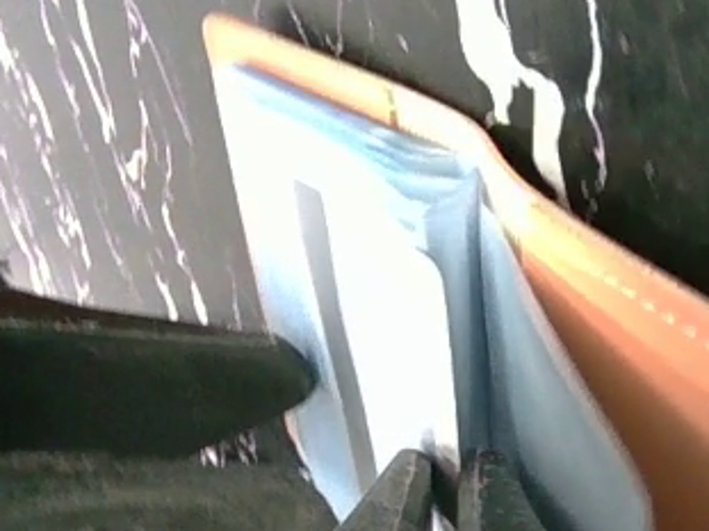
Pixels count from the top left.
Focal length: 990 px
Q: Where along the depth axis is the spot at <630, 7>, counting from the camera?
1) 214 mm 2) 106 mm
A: 2
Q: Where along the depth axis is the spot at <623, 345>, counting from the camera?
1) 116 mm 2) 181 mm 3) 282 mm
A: 1
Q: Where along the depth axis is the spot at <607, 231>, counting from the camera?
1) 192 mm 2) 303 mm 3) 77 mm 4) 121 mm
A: 4
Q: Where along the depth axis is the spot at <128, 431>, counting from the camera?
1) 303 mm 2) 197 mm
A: 2
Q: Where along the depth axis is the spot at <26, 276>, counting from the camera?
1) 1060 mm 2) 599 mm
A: 2
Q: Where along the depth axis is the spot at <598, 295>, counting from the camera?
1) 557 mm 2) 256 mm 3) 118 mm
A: 3
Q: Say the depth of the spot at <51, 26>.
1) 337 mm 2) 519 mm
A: 1
